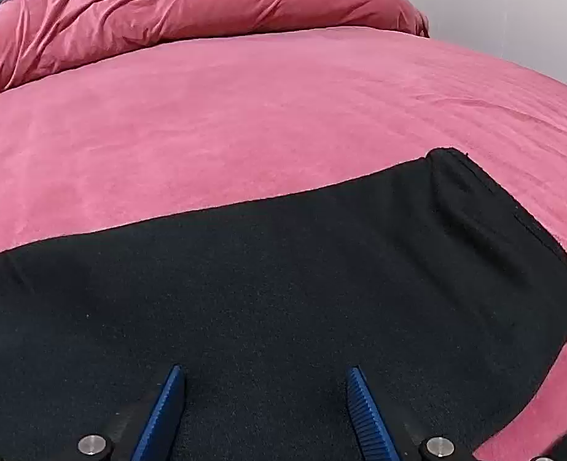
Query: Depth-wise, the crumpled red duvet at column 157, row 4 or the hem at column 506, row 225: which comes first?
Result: the hem
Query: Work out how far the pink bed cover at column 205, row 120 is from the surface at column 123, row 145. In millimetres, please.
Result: 78 mm
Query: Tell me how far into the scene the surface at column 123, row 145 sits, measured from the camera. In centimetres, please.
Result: 29.7 cm
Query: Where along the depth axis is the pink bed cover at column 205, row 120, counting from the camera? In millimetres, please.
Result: 331 mm
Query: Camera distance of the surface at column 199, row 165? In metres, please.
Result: 0.255 m
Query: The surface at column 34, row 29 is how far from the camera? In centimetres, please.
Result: 70.5 cm
